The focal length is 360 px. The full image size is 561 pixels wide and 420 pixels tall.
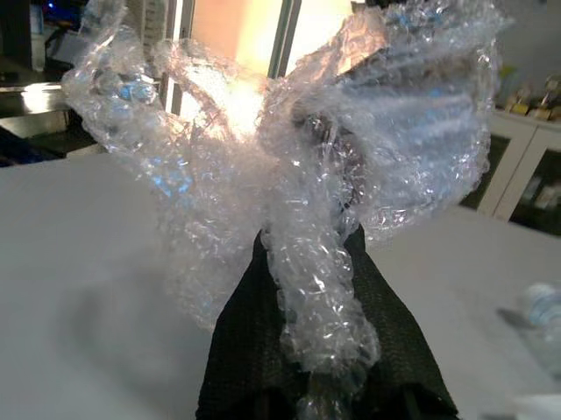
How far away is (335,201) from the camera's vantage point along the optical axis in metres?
0.09

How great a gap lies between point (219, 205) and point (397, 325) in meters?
0.08

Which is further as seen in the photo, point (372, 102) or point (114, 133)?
point (114, 133)

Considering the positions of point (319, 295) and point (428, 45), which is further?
point (428, 45)

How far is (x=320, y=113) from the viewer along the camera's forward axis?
3.67 inches

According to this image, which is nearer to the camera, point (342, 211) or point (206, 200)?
point (342, 211)

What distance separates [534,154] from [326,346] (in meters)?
1.29

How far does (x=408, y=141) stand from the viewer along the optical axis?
0.10m

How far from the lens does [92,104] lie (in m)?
0.13

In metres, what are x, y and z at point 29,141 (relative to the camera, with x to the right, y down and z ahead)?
(-0.631, -0.166, 0.884)

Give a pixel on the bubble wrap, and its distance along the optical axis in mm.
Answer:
[289, 157], 91 mm

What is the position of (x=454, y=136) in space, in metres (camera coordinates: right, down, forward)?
(0.054, -0.022, 0.110)

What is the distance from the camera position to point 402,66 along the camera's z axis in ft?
0.33

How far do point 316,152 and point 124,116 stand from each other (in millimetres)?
81

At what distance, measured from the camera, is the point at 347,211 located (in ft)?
0.29

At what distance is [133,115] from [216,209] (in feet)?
0.16

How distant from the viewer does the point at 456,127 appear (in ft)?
0.36

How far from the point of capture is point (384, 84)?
99mm
